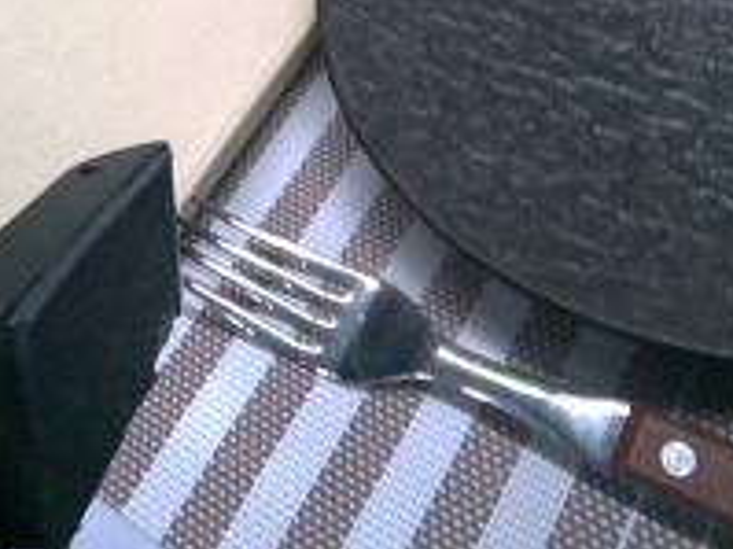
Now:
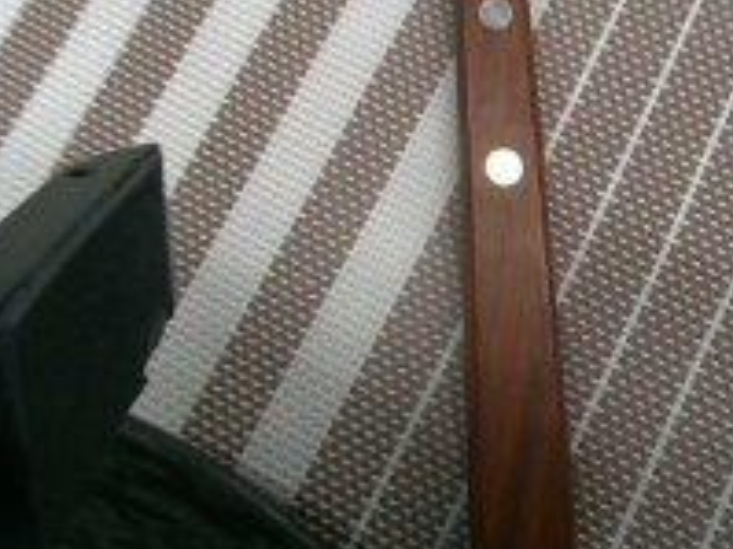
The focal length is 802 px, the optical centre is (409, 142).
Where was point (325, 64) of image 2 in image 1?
out of view
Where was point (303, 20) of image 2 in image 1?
out of view
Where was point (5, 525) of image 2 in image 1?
on the gripper
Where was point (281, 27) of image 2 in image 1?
out of view
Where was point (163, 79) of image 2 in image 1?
out of view
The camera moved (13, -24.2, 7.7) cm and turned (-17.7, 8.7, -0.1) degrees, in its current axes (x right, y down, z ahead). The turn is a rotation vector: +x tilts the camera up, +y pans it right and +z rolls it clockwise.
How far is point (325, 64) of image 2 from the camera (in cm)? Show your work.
Same point in image 1: out of view, so can't triangulate
Depth ≈ 15.0 cm
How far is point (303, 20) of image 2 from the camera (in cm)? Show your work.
Same point in image 1: out of view, so can't triangulate
Depth ≈ 15.2 cm
